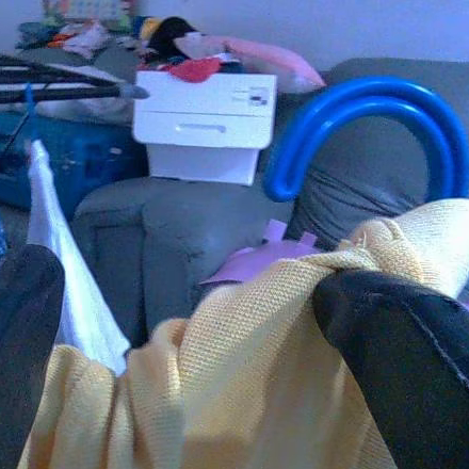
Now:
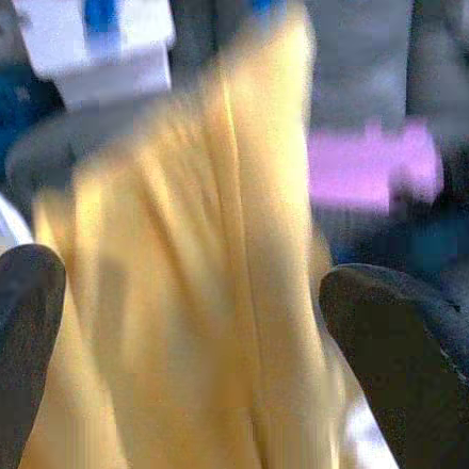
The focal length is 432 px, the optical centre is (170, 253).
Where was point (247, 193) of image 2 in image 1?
hidden
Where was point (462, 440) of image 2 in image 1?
on the gripper
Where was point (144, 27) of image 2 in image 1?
[243, 126]
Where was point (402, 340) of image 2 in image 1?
on the gripper
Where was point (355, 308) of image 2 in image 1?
on the gripper
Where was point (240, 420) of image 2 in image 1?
out of view
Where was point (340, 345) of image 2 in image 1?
on the gripper
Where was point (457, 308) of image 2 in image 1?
on the gripper
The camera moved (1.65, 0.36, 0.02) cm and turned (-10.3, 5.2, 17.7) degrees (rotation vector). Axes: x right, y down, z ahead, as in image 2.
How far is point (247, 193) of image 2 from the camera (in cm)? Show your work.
Match in image 1: hidden, so can't triangulate
Depth ≈ 11.5 cm
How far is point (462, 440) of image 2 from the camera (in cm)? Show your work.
Match in image 1: it moves with the camera, so can't triangulate
Depth ≈ 6.2 cm
